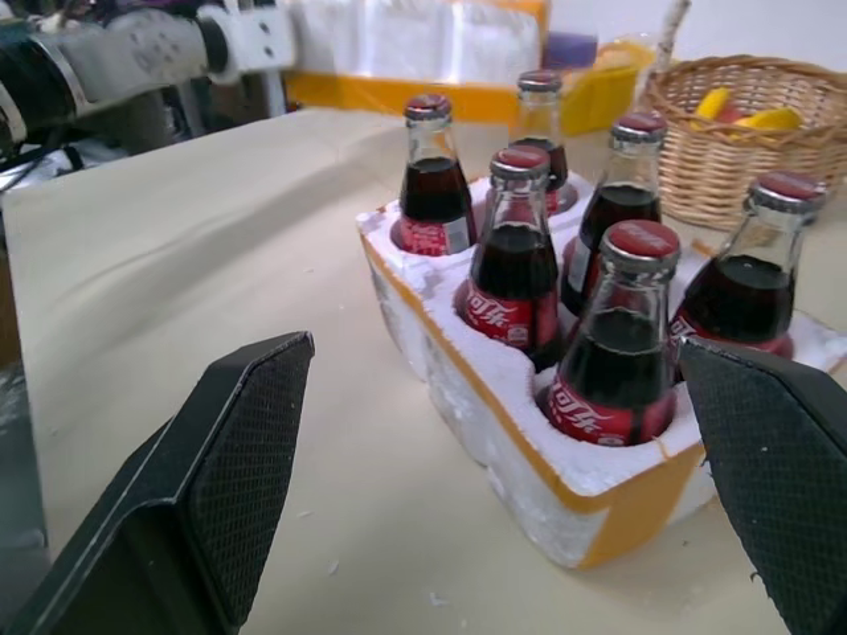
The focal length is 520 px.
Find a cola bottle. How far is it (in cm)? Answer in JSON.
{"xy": [610, 396], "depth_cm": 21.5}
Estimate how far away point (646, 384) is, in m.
0.212
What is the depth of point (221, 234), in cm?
55.1
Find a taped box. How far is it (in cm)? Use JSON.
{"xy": [586, 502], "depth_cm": 20.8}
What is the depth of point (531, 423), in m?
0.230
